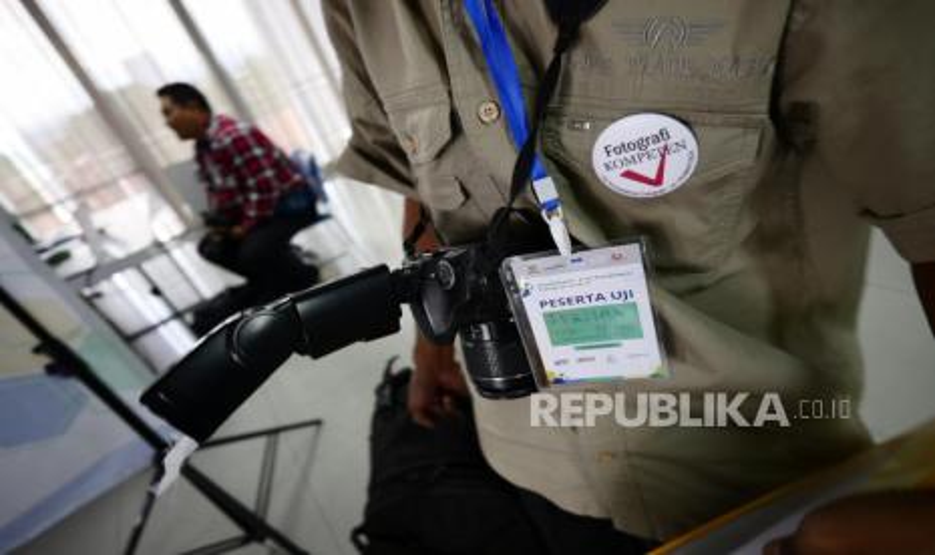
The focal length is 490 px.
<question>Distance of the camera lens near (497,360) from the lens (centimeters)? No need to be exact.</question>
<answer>37</answer>
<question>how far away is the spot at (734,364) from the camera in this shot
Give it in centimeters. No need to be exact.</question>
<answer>38</answer>
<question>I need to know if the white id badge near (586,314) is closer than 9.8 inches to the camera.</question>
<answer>no</answer>
